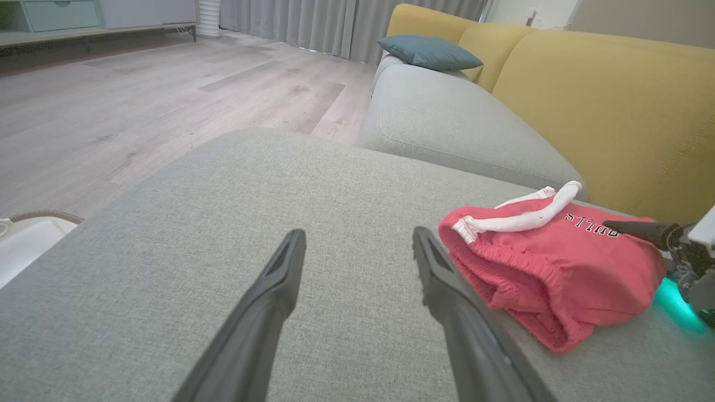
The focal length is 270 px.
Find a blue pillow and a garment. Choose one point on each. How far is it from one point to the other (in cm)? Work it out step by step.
Blue pillow: pixel (427, 52), depth ≈ 149.2 cm
Garment: pixel (558, 268), depth ≈ 19.2 cm
Offset in the image plane ≈ 96.1 cm
Depth offset = 149.2 - 19.2 = 130.0 cm
Total distance = √(offset in the image plane² + depth offset²) = √(96.1² + 130.0²) = 161.7 cm
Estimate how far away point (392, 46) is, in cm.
160.7
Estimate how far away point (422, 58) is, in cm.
145.9
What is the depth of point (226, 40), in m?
2.813
